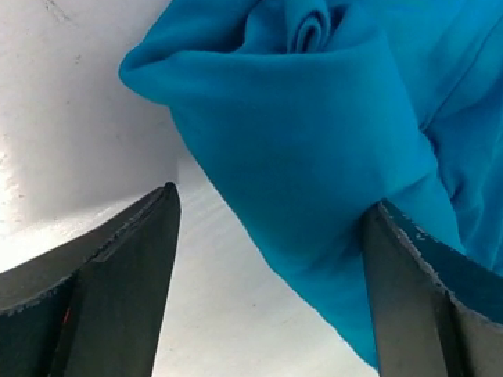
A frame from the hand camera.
Quick check: fingertips to the blue cloth located at column 463, row 15, along the approach axis, how far? Round it.
=> The blue cloth located at column 463, row 15: 5 cm.
Side offset from my fingertips to the blue cloth located at column 463, row 15? Round it.
=> 6 cm to the right to line up with the blue cloth located at column 463, row 15.
